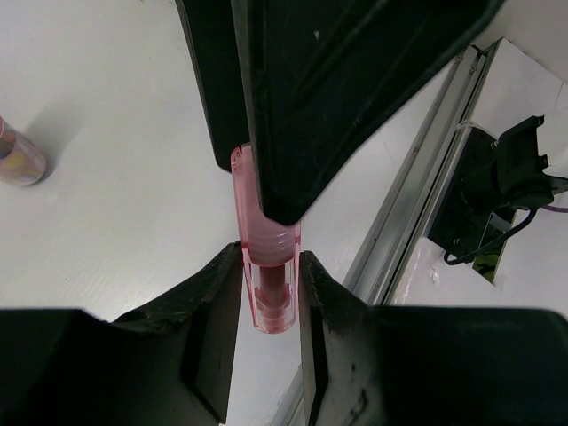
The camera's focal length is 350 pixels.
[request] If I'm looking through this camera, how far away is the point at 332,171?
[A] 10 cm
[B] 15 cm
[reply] [A]
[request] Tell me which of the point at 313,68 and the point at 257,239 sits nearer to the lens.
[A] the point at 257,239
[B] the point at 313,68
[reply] [B]
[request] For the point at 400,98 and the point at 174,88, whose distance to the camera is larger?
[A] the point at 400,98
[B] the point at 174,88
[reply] [B]
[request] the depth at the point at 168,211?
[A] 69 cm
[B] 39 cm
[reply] [B]
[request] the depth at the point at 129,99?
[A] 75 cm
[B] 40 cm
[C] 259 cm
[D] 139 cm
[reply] [B]
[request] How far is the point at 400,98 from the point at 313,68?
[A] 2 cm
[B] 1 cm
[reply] [A]
